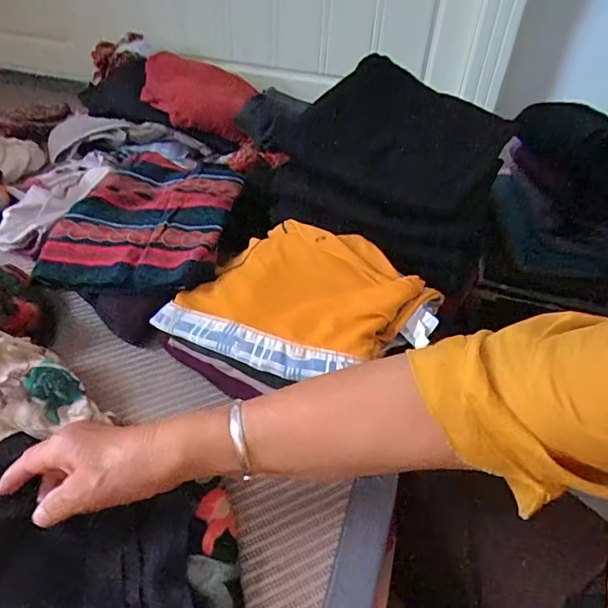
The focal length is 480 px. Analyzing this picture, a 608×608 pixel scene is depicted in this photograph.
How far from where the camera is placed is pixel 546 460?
0.277 meters

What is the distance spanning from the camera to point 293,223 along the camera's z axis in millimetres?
604

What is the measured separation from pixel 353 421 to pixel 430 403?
5.1 centimetres

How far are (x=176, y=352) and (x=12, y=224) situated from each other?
1.063 ft

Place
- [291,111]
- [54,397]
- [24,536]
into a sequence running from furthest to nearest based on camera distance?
1. [291,111]
2. [54,397]
3. [24,536]

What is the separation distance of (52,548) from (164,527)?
8.3 centimetres

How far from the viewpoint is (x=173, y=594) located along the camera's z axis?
358 millimetres

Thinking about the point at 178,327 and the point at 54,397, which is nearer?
the point at 54,397

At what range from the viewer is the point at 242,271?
57.3 cm

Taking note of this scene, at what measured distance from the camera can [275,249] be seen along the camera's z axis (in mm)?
585

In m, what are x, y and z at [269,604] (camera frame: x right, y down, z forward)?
(-0.027, 0.234, 0.376)

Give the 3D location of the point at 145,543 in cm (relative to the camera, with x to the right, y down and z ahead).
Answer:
(-12.4, 18.8, 38.0)

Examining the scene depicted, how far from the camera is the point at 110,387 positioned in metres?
0.526

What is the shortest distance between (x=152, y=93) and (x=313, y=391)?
739mm

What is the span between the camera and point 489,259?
814 millimetres

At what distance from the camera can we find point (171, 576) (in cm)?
36.6

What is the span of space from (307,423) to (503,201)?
59.2cm

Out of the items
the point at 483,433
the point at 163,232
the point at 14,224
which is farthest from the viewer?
the point at 14,224

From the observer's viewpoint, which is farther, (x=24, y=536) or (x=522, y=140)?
(x=522, y=140)

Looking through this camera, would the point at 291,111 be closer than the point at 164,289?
No

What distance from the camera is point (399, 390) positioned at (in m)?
0.314

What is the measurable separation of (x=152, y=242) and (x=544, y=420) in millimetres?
477

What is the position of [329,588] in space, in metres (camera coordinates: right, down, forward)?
(0.020, 0.228, 0.387)
